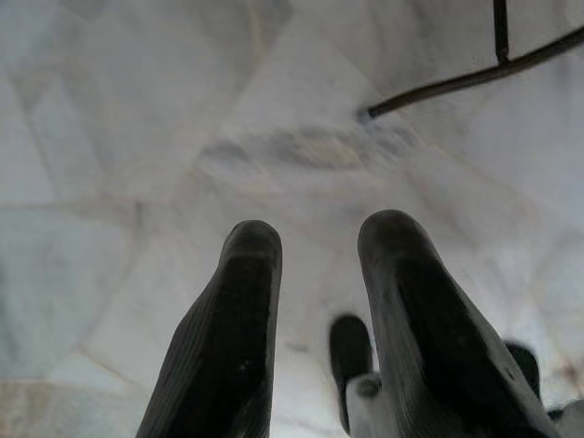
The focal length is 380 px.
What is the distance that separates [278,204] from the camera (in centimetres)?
66.1

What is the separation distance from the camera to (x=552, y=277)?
634mm

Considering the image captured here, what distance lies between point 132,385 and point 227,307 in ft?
2.264

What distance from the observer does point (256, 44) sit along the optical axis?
0.727 m

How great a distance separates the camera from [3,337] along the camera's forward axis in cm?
66.0

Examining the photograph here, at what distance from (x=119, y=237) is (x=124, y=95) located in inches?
12.29

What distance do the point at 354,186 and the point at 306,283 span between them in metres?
0.187

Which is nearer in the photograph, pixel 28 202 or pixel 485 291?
pixel 485 291

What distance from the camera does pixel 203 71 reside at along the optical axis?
0.747 meters

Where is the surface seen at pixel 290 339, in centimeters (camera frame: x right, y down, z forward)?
(-0.3, 20.4, 63.6)

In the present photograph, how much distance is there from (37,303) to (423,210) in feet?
2.284

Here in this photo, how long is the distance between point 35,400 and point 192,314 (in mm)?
774

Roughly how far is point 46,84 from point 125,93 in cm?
20.5

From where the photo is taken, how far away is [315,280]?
25.38 inches

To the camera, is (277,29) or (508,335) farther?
(277,29)

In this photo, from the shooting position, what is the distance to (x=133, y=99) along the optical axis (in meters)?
0.771

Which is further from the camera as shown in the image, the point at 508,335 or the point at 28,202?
the point at 28,202

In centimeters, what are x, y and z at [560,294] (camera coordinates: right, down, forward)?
(45.5, 12.9, 63.0)

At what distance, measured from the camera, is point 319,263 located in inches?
25.49

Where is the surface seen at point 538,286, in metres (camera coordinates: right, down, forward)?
(0.420, 0.115, 0.633)

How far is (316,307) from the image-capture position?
64.0 centimetres
